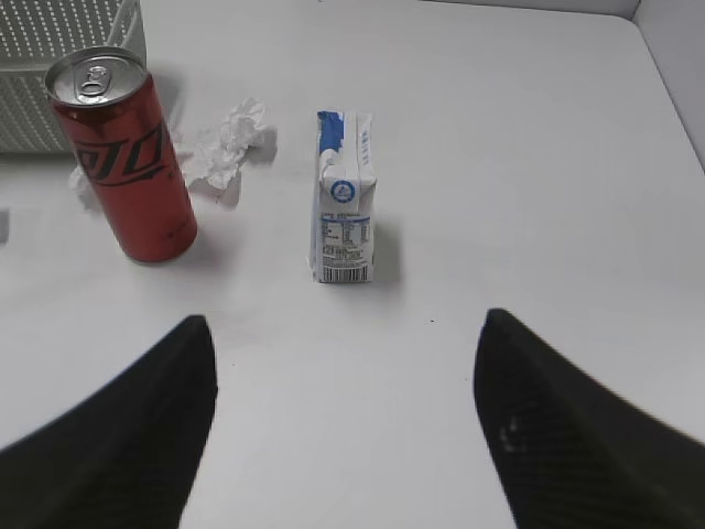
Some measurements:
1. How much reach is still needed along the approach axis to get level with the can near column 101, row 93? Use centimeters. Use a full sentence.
Along the tool axis, the can near column 101, row 93 sits beyond the tool tip by 20.0 centimeters.
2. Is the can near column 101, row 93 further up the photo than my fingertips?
Yes.
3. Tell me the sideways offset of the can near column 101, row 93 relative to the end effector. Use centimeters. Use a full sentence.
Laterally, the can near column 101, row 93 lies away from the gripper tips by 12.7 centimeters to the left.
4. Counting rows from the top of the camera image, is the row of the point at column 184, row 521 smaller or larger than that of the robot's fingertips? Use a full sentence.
The row number is larger for the point at column 184, row 521.
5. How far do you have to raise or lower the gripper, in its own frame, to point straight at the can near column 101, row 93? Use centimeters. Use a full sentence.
The gripper's vertical error to the can near column 101, row 93, expressed in its own frame, is 2.7 centimeters up.
